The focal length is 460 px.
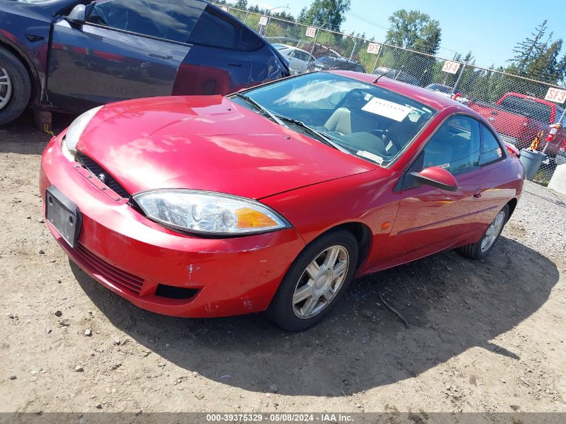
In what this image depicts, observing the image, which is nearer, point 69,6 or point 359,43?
point 69,6

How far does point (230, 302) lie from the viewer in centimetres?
223

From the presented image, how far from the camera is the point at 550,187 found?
32.8ft

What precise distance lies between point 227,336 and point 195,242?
71 cm

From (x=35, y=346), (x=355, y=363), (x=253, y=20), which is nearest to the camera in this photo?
(x=35, y=346)

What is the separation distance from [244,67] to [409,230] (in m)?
3.27

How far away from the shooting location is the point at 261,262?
2.17 metres

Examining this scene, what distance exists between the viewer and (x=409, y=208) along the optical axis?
2.95 meters

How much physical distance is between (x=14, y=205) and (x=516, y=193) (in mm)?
4481

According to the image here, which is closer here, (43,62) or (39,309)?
(39,309)

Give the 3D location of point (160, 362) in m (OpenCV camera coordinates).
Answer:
(-0.59, 0.73, 2.20)

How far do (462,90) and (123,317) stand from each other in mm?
13219

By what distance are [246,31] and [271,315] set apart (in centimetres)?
411

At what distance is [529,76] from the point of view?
40.7 meters

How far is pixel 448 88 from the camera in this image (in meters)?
15.1

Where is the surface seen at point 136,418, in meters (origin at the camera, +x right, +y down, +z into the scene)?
(-0.60, 0.85, 1.87)

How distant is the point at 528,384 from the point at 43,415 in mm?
2768

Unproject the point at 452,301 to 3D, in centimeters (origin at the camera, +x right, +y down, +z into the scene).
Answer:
(138, 73, 371)

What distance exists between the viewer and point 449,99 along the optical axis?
374cm

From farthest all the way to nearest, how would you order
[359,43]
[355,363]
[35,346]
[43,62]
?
[359,43]
[43,62]
[355,363]
[35,346]

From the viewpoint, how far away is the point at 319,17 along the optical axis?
201ft

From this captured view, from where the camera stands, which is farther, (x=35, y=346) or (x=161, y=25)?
(x=161, y=25)

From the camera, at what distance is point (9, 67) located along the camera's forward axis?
13.7 feet
